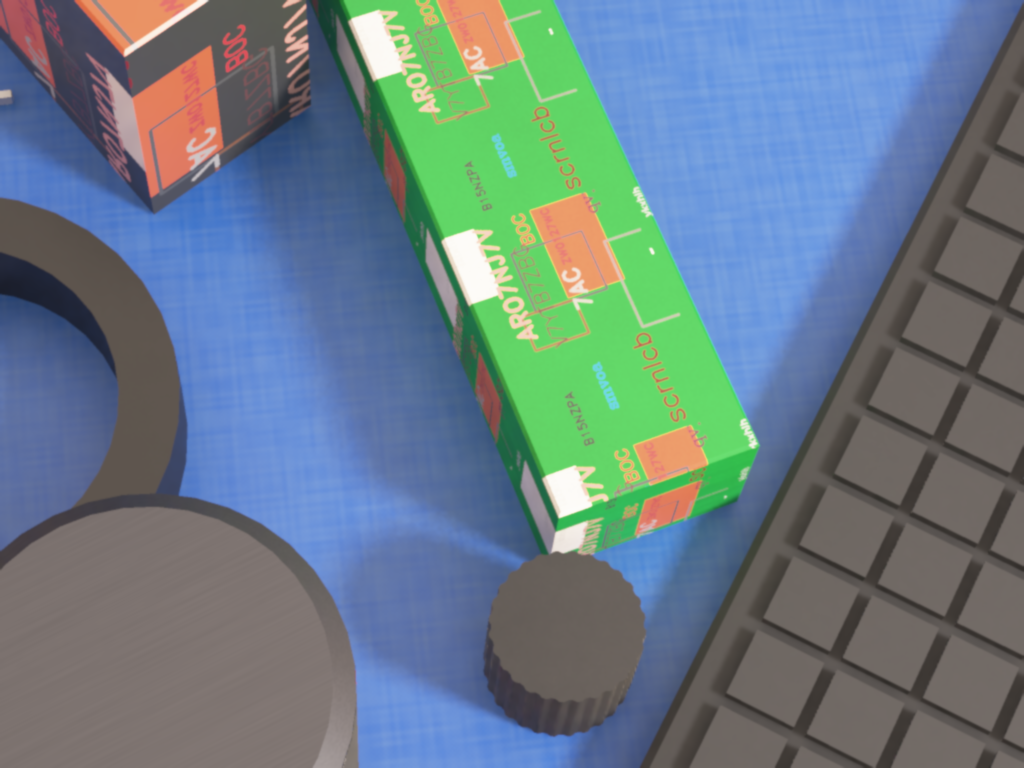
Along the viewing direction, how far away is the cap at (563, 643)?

Maybe 0.504 m.

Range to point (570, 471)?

Maybe 0.510 m.

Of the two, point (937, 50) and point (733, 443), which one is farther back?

Point (937, 50) is more distant.

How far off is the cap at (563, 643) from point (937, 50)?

approx 0.192 m

